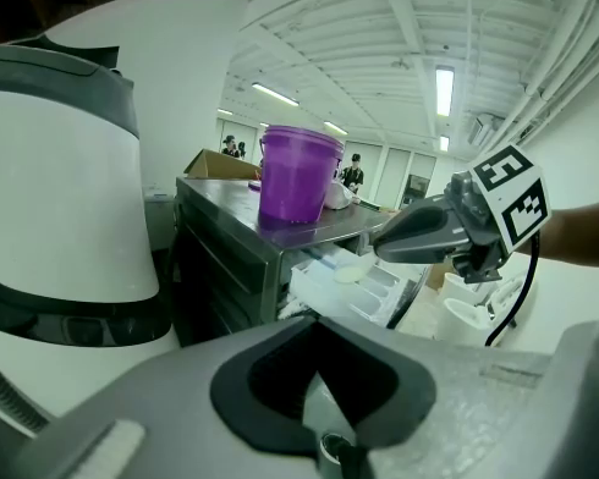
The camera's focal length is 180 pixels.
### So which is further, the spot at pixel column 440, row 238 or the drawer near column 362, row 284?
drawer near column 362, row 284

### What's the depth to the spot at pixel column 351, row 150? Answer in feet. A rough figure will do. Leave out the unit.
15

### camera to the spot at pixel column 389, row 187 distance pls
Answer in feet. A rough figure will do. Leave out the unit.
14

### Estimate the camera's range to the spot at pixel column 155, row 159. Answer in feet. A rough figure will do. Leave out the unit.
3

### what is distance of the spot at pixel column 292, row 70 to the camera
Answer in feet. A rough figure will do. Leave out the unit.
8

